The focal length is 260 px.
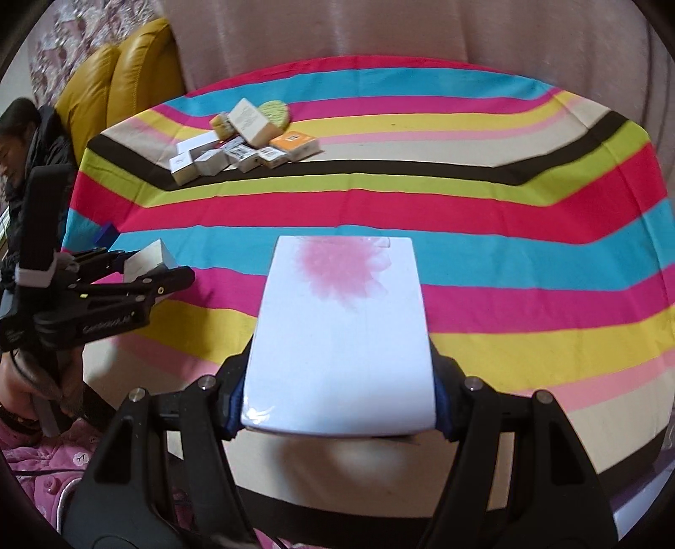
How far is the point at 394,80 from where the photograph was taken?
390 millimetres

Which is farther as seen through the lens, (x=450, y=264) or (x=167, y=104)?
(x=167, y=104)

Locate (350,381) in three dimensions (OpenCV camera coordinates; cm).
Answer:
(0.3, 3.8, 7.8)

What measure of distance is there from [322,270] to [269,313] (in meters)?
0.027

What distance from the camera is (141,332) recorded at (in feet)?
0.631

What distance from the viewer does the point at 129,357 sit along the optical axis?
173 mm

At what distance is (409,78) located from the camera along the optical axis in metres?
0.382

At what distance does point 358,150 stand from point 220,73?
423 millimetres

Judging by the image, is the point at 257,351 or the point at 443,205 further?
the point at 443,205

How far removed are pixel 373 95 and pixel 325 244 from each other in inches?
16.68

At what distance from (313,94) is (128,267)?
0.440 m

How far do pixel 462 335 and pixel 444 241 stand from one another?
0.314ft

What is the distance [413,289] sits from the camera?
0.327 feet

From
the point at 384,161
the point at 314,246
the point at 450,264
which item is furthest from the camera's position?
the point at 384,161

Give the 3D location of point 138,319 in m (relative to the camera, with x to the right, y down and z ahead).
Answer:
(-0.106, 0.029, 0.102)

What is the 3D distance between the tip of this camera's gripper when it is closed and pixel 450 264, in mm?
127

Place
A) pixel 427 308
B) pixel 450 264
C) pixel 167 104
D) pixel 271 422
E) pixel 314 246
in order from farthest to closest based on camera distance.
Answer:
pixel 167 104
pixel 450 264
pixel 427 308
pixel 314 246
pixel 271 422

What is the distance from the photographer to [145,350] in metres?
0.179

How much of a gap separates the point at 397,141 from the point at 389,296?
0.351 m

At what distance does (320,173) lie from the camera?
1.108ft

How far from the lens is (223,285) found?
0.220 m

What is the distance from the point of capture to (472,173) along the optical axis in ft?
1.008

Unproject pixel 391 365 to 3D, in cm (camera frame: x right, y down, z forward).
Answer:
(1.7, 3.4, 8.1)

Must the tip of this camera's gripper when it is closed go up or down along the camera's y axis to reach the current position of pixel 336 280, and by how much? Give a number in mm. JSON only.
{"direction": "up", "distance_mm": 30}

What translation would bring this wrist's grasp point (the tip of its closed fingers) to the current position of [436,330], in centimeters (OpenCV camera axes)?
(6.5, 1.0, 4.2)

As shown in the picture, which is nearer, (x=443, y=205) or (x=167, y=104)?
(x=443, y=205)

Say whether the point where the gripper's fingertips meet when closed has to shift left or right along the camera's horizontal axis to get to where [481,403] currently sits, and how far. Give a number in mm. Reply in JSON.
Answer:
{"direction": "right", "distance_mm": 42}
